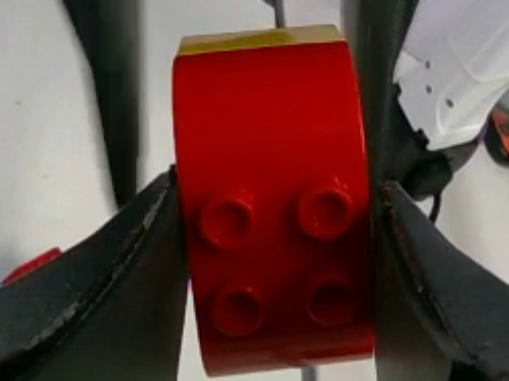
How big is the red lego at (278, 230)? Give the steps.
Physical size ≈ 5.8 cm
Opposite edges: (258, 35), (292, 365)
Apparent size = √((292 − 258)² + (365 − 35)²) = 332 px
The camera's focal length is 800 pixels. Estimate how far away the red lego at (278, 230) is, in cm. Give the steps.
Distance = focal length × physical size ÷ apparent size = 800 × 5.8 ÷ 332 = 14.0 cm
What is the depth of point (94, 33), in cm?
15.3
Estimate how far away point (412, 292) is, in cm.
9.1
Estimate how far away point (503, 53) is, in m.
0.54
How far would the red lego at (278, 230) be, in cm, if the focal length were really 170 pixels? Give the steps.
Distance = focal length × physical size ÷ apparent size = 170 × 5.8 ÷ 332 = 3.0 cm
